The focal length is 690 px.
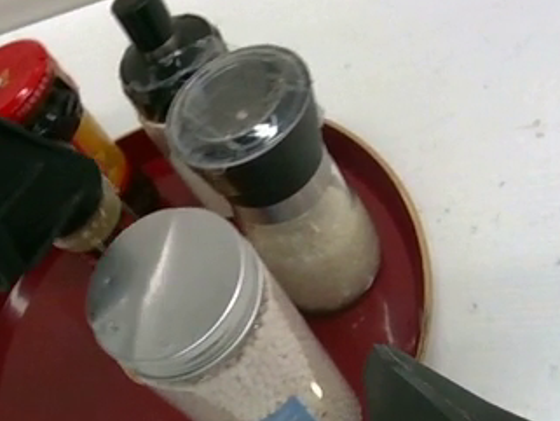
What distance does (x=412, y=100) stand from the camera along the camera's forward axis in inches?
17.06

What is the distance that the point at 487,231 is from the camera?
364mm

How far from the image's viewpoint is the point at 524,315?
33.1 cm

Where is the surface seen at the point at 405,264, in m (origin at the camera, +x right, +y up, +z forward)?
(0.064, -0.028, 0.363)

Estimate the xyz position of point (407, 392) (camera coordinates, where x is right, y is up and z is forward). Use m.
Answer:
(0.022, -0.031, 0.119)

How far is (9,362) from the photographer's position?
42.0 cm

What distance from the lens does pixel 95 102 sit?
0.55 meters

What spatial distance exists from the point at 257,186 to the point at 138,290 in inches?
3.19

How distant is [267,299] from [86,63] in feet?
1.41

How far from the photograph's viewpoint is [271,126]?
267mm

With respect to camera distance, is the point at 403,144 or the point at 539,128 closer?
the point at 539,128

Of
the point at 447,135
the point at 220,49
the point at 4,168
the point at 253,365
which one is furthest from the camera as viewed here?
the point at 447,135

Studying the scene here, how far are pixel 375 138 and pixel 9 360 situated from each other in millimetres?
269

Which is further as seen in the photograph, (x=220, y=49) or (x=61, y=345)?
(x=61, y=345)

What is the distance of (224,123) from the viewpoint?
274 mm

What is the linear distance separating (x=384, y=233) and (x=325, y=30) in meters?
0.18

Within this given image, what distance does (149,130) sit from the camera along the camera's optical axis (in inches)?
14.58

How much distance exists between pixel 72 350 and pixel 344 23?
28.8cm

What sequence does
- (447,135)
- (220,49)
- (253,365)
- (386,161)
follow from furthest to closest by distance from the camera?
(447,135) → (386,161) → (220,49) → (253,365)

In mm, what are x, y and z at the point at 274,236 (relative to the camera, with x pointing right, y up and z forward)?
(-3, -12, 320)

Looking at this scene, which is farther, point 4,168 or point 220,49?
point 220,49

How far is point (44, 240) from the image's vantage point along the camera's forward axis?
0.25 m

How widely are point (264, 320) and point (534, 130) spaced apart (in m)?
0.23
